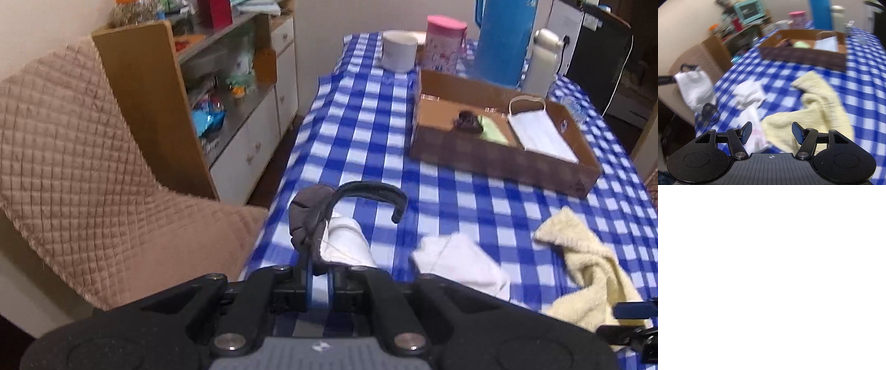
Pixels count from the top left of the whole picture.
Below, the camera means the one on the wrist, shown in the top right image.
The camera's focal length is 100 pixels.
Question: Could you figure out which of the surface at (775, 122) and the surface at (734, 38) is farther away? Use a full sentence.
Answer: Of the surface at (775, 122) and the surface at (734, 38), the camera is farther from the surface at (734, 38).

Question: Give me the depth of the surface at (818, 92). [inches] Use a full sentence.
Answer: The camera sees the surface at (818, 92) at a depth of 8.7 inches.

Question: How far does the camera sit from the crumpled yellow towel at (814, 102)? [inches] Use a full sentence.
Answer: In this image, the depth of the crumpled yellow towel at (814, 102) is roughly 8.3 inches.

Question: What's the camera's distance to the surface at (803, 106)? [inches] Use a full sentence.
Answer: In camera coordinates, the surface at (803, 106) has a depth of 9.8 inches.

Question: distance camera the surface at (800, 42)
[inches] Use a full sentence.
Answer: The surface at (800, 42) sits 15.8 inches from the camera.

